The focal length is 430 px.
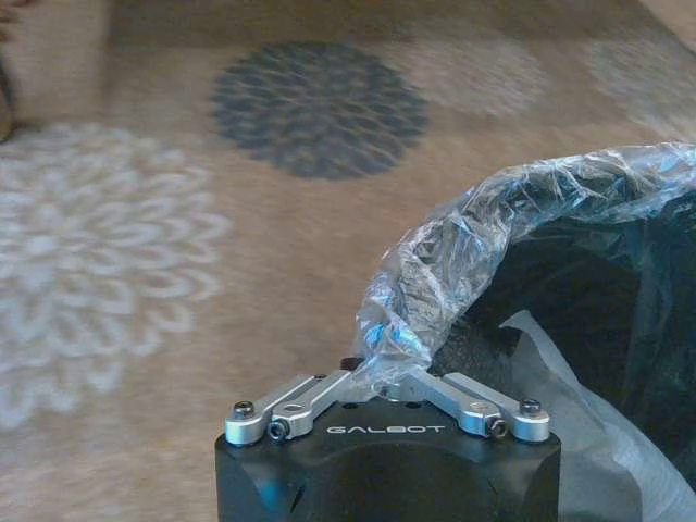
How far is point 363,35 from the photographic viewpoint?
2.889 feet

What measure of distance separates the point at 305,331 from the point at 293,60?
551 mm

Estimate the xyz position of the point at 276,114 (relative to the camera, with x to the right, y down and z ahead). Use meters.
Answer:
(-0.123, -0.256, 0.717)

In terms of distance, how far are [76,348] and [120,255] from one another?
0.126 meters

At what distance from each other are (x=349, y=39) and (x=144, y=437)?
31.31 inches

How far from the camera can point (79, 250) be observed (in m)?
0.536

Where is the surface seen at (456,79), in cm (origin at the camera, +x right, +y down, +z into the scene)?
(20.8, -36.8, 83.7)

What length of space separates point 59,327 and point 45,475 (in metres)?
0.156

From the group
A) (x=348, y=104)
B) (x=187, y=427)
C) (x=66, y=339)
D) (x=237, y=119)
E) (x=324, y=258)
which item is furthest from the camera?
(x=348, y=104)

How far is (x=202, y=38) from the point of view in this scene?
31.70 inches

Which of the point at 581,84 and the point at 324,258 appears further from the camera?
the point at 581,84

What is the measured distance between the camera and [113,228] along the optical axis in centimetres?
55.9

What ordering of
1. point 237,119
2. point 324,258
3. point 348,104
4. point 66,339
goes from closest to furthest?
point 66,339
point 324,258
point 237,119
point 348,104

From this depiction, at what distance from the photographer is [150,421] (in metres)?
0.442

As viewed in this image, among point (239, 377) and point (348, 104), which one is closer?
point (239, 377)

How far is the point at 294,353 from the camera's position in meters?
0.501

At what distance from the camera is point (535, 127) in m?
0.788

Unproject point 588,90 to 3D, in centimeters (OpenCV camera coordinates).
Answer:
(49.2, -36.4, 87.8)

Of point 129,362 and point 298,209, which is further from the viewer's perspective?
point 298,209

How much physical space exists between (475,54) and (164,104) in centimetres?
62.7

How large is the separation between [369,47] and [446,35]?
190 mm

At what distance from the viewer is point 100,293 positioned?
51.0 cm

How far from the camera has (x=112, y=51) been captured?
2.458ft
